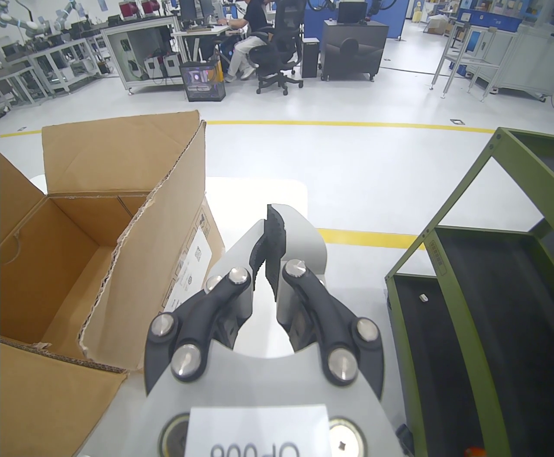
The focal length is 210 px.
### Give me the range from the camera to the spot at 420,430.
57.0 cm

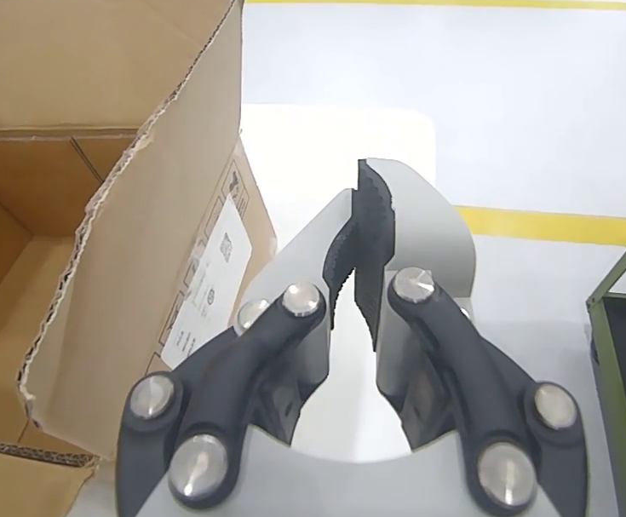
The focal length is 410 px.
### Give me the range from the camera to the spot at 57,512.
19.1 cm

